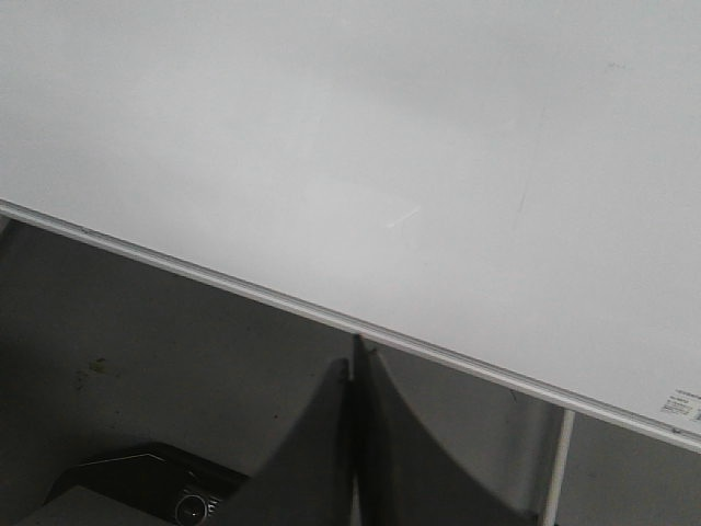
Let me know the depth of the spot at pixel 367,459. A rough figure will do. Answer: 82 millimeters.
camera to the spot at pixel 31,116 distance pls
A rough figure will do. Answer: 442 millimeters.
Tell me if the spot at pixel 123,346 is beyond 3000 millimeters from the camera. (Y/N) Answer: N.
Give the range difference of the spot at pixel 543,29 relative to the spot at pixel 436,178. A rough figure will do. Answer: -68 millimeters.
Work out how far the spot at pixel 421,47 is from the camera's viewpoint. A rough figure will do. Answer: 322 millimeters.
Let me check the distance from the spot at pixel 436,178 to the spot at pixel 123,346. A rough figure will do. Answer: 985 millimeters.
